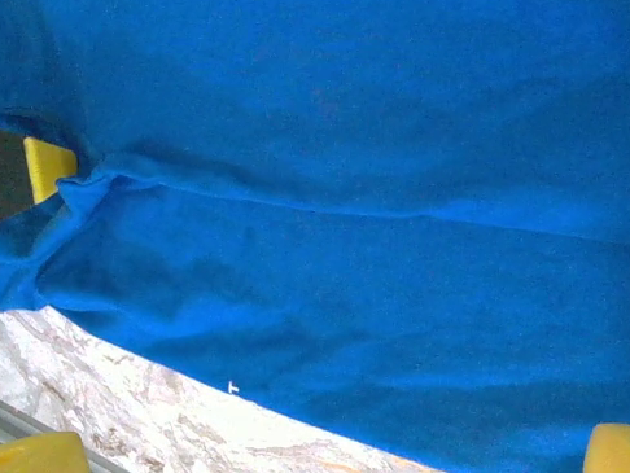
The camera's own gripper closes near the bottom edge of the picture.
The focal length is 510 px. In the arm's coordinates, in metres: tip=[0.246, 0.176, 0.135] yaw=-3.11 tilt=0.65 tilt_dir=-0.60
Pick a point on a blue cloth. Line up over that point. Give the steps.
Blue cloth: at (410, 195)
Where the gripper would land: (496, 329)
Gap right in the picture ≈ -0.034 m
Gap up in the picture ≈ 0.053 m
Picture right, in the arm's axes = (cos(yaw), sin(yaw)) = (cos(-3.11), sin(-3.11)) = (-1.000, -0.032)
Picture up, in the arm's axes = (-sin(yaw), cos(yaw)) = (0.032, -1.000)
Move = gap right × picture right + gap up × picture up = -0.034 × (-1.000, -0.032) + 0.053 × (0.032, -1.000) = (0.036, -0.052) m
New position = tip + move = (0.246, 0.176) + (0.036, -0.052) = (0.282, 0.124) m
Length of the move = √(0.036² + (-0.052)²) = 0.063 m
Lined up before moving (within 0.02 m)? 0.063 ≥ 0.02, so no
